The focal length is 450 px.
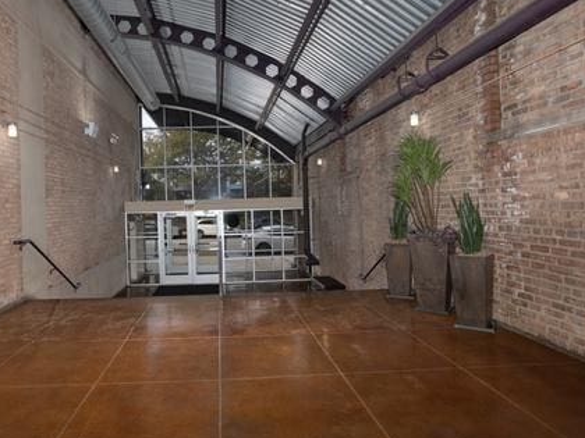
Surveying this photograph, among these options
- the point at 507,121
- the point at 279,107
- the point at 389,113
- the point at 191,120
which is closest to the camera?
the point at 507,121

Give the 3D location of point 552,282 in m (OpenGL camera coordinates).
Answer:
(2.09, -0.52, -4.00)

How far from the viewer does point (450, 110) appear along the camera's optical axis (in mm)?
5424

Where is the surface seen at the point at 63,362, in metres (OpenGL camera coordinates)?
(-1.86, -1.17, -3.45)

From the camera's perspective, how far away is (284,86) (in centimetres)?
878

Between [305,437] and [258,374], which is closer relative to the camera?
[305,437]

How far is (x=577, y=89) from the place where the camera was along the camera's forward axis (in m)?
3.66

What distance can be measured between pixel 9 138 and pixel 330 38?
4.91m

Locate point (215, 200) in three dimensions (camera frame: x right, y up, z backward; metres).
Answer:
(-2.19, 0.51, -12.35)

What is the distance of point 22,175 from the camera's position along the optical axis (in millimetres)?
5643

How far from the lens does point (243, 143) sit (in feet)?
50.3

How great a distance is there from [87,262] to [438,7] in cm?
725

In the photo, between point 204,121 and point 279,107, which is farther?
point 204,121

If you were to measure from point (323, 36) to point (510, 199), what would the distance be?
13.5 feet

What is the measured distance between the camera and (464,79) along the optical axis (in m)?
5.10

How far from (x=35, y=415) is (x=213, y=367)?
1275mm

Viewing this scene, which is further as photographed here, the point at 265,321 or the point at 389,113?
the point at 389,113

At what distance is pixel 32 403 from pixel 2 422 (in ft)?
0.82

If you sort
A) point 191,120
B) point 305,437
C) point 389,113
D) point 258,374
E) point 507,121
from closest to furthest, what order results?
point 305,437 → point 258,374 → point 507,121 → point 389,113 → point 191,120

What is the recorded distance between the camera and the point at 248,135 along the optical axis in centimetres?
1535

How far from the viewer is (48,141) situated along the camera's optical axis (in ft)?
21.4

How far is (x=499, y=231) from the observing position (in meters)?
4.63

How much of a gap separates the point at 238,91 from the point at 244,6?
5340 millimetres
